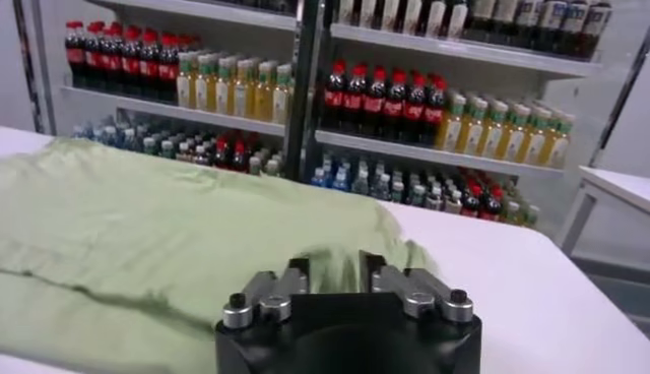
The cloth seen at (151, 224) lies at a distance from pixel (395, 150) of about 36.7 inches.
Between pixel (325, 166) and pixel (84, 288), the distance is 42.3 inches.
A string stretched from pixel (575, 202) to pixel (612, 327) would measure 33.5 inches.
Between pixel (325, 166) and the cloth seen at (151, 224), the one lying at greater depth is pixel (325, 166).
In this image, the depth of pixel (612, 327) is roughly 12.4 inches.
Taking depth into account, pixel (146, 140) and pixel (209, 146) are 9.3 inches apart.
